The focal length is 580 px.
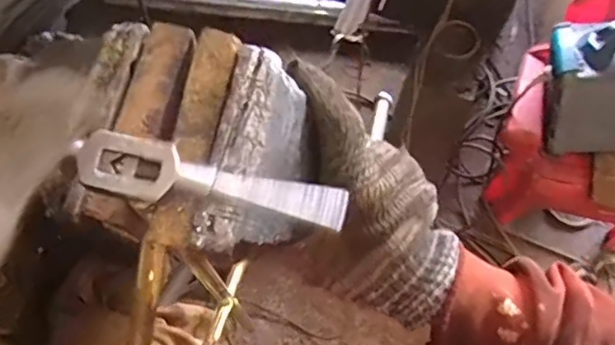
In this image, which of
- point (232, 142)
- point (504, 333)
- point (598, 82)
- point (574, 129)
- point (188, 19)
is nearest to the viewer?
point (232, 142)

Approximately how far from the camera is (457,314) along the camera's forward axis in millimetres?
351

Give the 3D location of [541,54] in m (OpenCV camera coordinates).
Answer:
(0.458, -0.231, 1.143)

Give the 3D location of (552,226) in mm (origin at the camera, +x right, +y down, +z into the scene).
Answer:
(548, 122, 1304)

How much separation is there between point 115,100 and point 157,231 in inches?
3.15

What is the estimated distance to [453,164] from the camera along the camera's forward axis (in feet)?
4.29

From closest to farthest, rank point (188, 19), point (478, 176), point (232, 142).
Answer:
point (232, 142), point (478, 176), point (188, 19)

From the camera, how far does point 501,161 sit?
47.33 inches

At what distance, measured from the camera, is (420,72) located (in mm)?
1131

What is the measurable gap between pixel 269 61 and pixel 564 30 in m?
0.90

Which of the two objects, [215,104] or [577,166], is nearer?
[215,104]

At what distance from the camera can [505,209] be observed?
1.34 metres

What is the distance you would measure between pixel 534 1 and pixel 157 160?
127.0 centimetres

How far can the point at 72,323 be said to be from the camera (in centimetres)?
43.6

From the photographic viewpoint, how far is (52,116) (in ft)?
0.74

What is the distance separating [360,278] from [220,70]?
0.15m

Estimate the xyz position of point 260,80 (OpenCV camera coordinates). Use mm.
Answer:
(-27, -52, 326)

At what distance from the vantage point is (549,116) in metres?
1.13

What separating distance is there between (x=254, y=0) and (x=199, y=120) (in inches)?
44.99

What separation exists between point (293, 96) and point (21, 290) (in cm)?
26.3

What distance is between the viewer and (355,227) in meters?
0.34

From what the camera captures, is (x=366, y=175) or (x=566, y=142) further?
(x=566, y=142)

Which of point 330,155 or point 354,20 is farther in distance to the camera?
point 354,20
